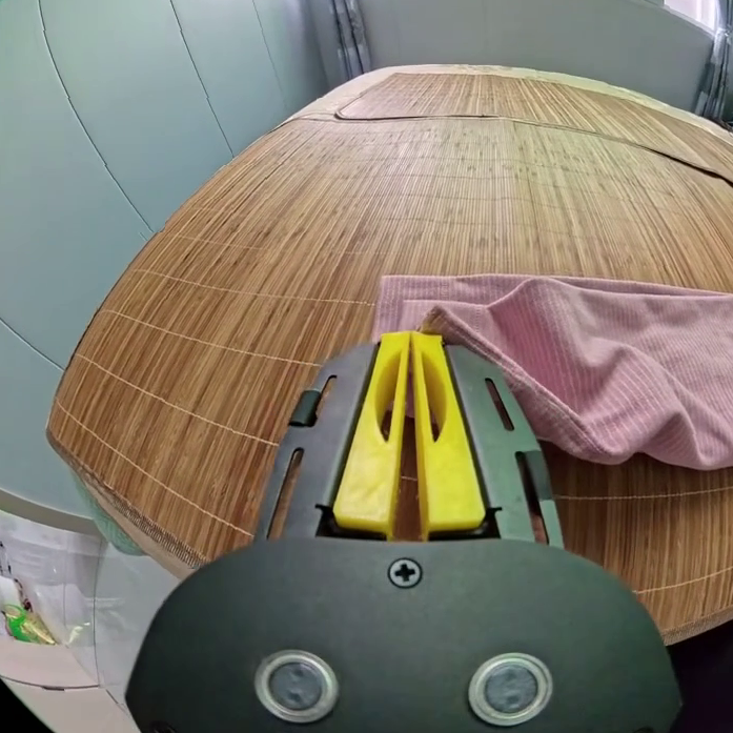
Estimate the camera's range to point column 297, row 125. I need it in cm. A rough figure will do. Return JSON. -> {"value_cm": 71}
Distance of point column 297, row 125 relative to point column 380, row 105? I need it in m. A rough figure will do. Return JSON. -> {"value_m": 0.29}
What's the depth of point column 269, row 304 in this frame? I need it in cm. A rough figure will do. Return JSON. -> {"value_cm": 37}
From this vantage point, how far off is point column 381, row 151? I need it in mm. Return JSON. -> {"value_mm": 541}
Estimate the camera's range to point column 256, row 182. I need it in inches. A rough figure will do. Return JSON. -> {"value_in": 21}
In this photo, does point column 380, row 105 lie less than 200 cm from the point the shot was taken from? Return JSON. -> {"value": true}
